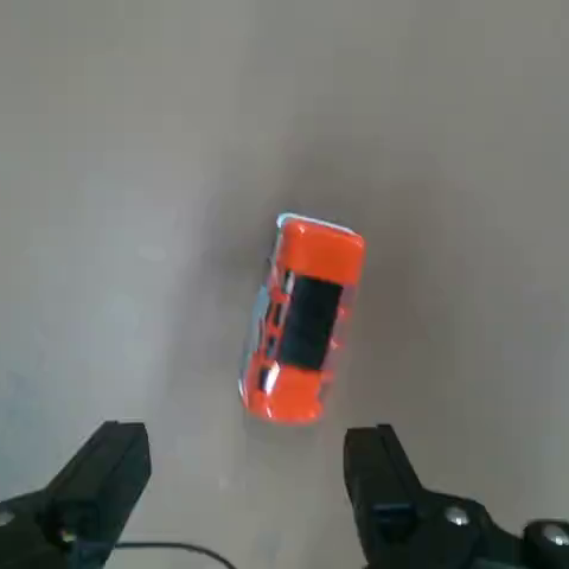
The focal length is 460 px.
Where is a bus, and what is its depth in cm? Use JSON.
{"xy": [305, 318], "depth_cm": 25.1}
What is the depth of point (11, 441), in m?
0.292
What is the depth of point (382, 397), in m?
0.315
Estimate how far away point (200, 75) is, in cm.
28.2
